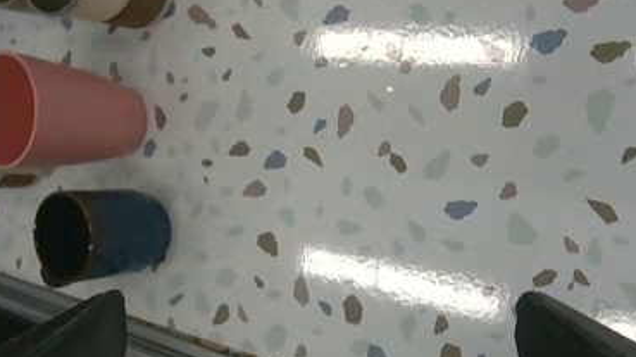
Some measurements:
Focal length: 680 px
Is the dark mug in the direction the gripper goes when it moves left in the camera image?
Answer:
yes
Pushing the dark mug from its left side in the image, would it travel toward the edge or the middle of the photo?
Answer:
the middle
To measure how far the coral cup is from the gripper, holding the tape's zero end at the coral cup, which way would the tape run as seen from the camera, left or right?
Answer:
right
To back off from the coral cup, should the gripper head left or right in the camera's view?
Answer:
right
